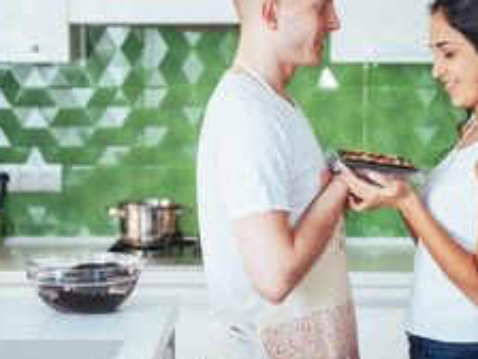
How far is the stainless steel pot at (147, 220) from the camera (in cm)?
336.7
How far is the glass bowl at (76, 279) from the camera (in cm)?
201.6
